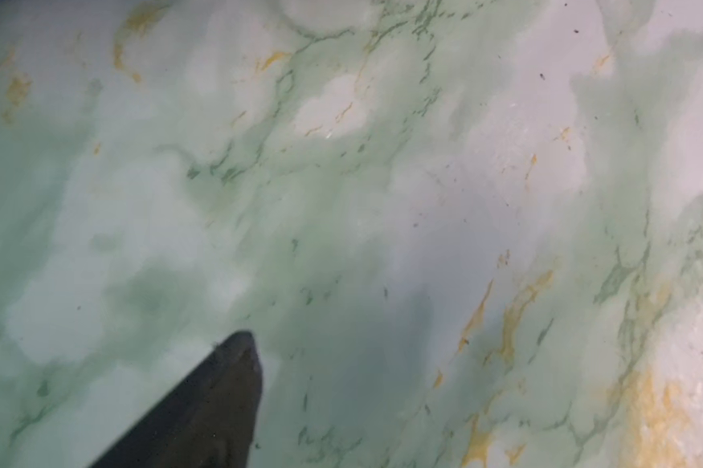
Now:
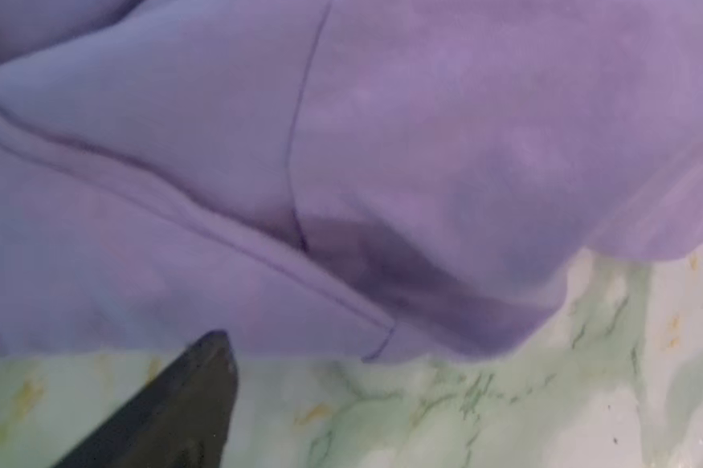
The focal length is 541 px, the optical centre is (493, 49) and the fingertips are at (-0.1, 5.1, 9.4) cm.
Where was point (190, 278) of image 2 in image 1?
out of view
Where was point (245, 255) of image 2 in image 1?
out of view
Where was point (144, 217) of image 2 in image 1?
out of view
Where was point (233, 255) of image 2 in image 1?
out of view
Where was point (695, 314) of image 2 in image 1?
out of view
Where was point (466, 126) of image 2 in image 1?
out of view
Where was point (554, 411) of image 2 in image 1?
[509, 17]
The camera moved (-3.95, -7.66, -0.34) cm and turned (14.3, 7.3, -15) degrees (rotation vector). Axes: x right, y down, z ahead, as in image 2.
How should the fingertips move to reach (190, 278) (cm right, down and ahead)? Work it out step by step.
Match in image 1: out of view, so can't triangulate
Depth by eye ≈ 10.5 cm
Right of the camera ≈ -5.9 cm
Down from the camera ≈ 4.2 cm
Offset = (right, down, depth) - fingertips = (-5.9, 4.2, 10.5) - (-0.1, 5.1, 9.4) = (-5.8, -0.9, 1.1) cm
Between the fingers? no
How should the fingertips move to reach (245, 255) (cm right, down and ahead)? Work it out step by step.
Match in image 1: out of view, so can't triangulate
Depth by eye ≈ 10.8 cm
Right of the camera ≈ -5.0 cm
Down from the camera ≈ 3.9 cm
Offset = (right, down, depth) - fingertips = (-5.0, 3.9, 10.8) - (-0.1, 5.1, 9.4) = (-4.9, -1.2, 1.4) cm
Between the fingers? no
